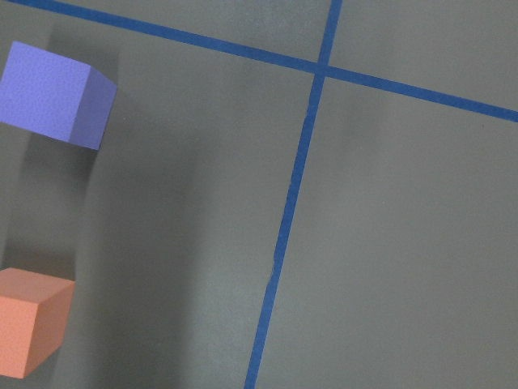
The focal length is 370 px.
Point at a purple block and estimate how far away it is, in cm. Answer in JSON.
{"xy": [54, 96], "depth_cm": 27.8}
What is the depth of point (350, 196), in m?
0.352
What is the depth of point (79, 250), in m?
0.341
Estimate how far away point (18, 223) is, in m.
0.337
